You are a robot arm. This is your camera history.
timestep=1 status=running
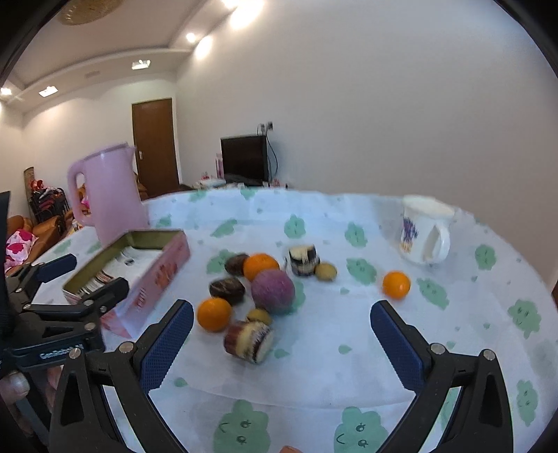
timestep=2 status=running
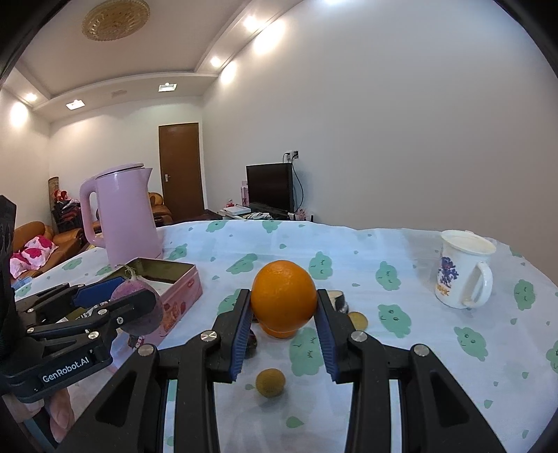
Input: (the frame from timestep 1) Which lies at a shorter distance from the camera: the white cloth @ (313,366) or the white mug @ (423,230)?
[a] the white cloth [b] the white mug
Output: a
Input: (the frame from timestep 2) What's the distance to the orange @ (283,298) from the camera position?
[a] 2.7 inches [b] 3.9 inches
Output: b
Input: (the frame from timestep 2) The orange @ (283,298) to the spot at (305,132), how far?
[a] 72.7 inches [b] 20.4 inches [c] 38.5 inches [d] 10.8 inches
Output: a
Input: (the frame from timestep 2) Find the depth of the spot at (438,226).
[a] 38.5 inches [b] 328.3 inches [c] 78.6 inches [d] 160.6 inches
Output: a
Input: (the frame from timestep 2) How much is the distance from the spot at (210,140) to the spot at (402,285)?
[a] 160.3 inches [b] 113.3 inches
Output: a
